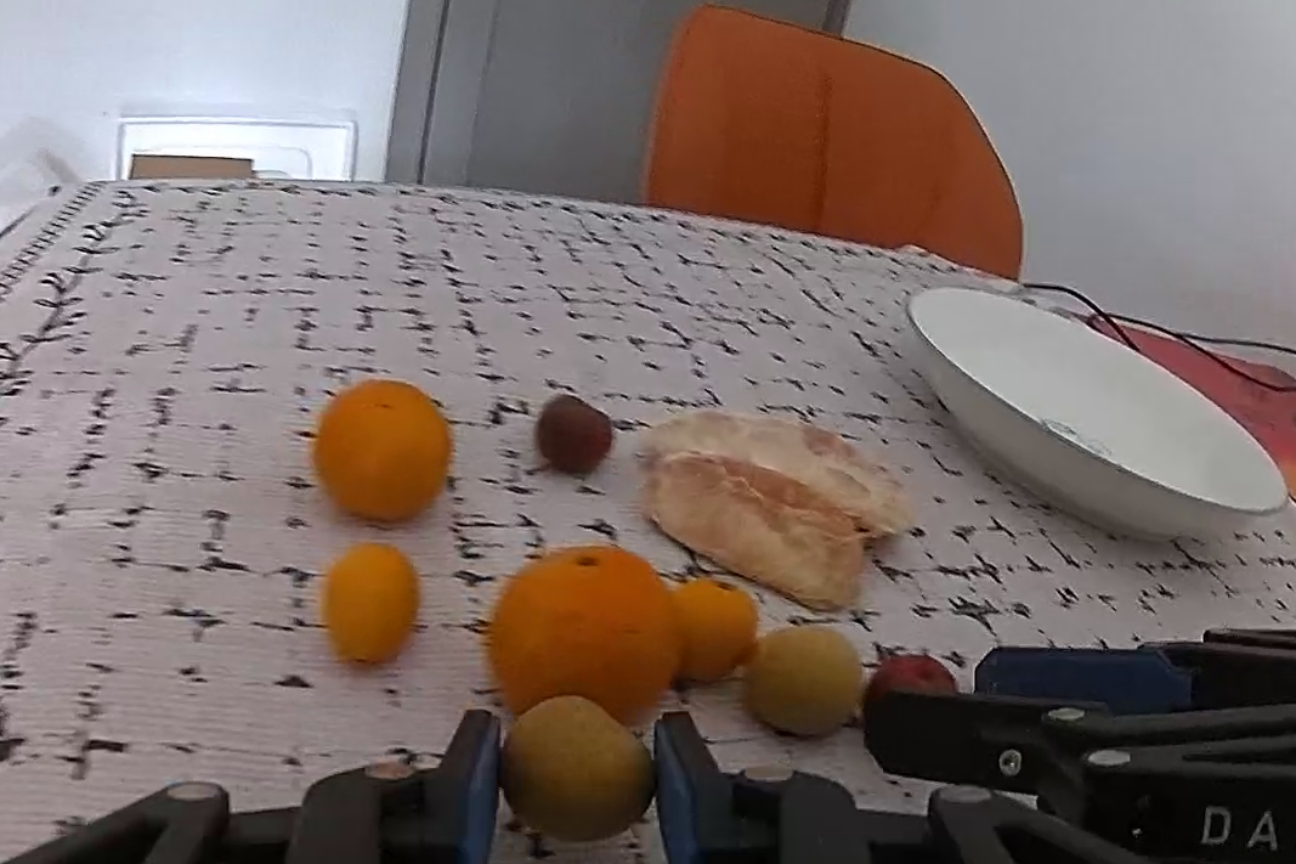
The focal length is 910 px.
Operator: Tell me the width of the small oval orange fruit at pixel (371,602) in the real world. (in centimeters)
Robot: 2.3 centimeters or so.
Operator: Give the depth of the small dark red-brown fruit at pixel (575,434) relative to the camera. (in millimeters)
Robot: The depth is 277 millimeters.
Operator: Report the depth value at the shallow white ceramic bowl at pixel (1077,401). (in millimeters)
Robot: 421 millimeters, roughly.
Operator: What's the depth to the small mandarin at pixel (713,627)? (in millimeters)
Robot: It's about 207 millimeters away.
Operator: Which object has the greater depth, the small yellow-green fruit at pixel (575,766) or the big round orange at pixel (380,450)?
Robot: Farther: the big round orange
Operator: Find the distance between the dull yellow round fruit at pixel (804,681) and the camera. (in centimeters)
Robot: Roughly 19.6 centimeters from the viewpoint.
